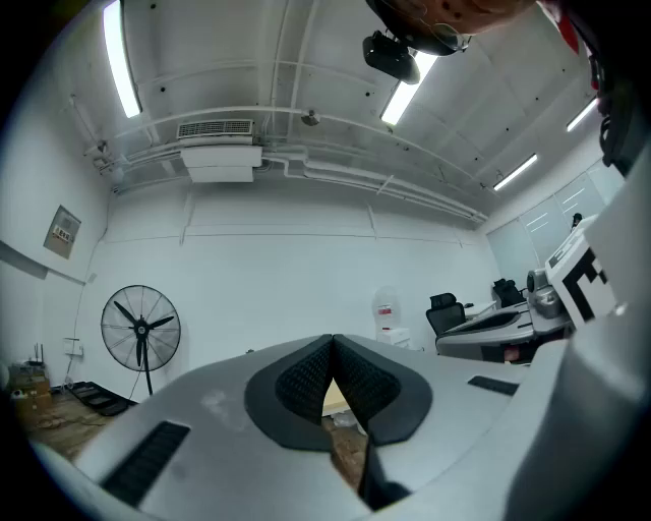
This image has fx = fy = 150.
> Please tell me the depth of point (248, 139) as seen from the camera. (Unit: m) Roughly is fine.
1.26 m
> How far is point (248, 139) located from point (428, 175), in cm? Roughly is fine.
306 cm
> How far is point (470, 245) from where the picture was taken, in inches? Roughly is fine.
123 in
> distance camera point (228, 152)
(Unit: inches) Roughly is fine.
50 in
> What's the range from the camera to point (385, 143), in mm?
2242 mm
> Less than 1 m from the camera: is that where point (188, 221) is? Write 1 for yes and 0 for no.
0
